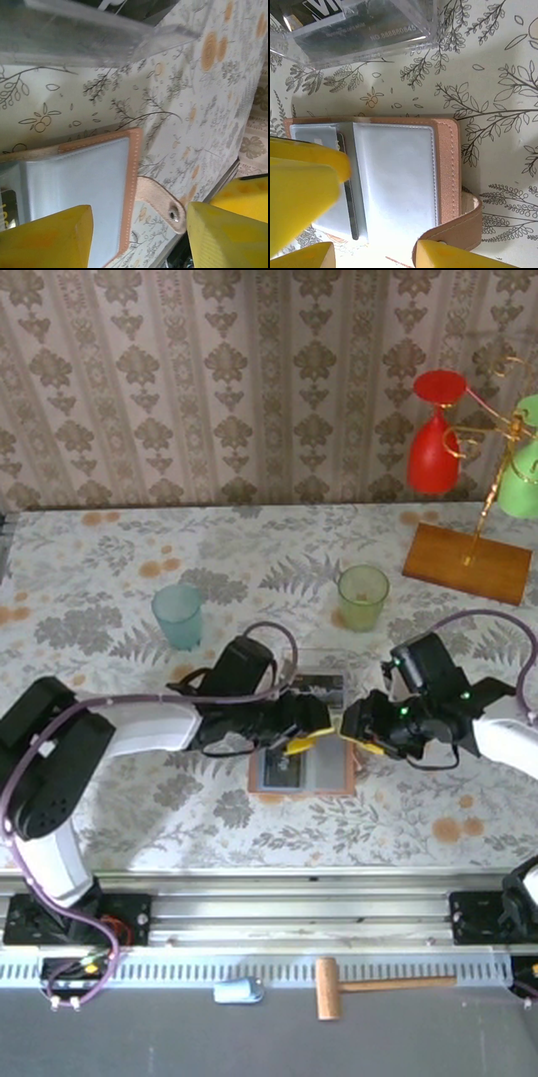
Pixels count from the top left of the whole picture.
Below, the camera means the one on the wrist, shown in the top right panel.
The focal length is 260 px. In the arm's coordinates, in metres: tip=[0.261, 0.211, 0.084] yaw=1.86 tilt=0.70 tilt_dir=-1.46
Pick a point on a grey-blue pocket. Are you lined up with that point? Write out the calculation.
Grey-blue pocket: at (394, 177)
Spot straight below the gripper: (444, 195)
Offset right in the image ≈ -0.033 m
Offset up in the image ≈ 0.002 m
Image right, in the arm's axes = (cos(yaw), sin(yaw)) = (cos(1.86), sin(1.86)) = (-0.285, 0.958)
Image up, in the arm's axes = (-sin(yaw), cos(yaw)) = (-0.958, -0.285)
Move = offset right × image right + offset up × image up = -0.033 × (-0.285, 0.958) + 0.002 × (-0.958, -0.285) = (0.007, -0.032) m
New position = tip + move = (0.261, 0.211) + (0.007, -0.032) = (0.268, 0.179) m
Length of the move = √(0.007² + (-0.032)²) = 0.033 m
Lined up (within 0.02 m)? 0.033 ≥ 0.02, so no
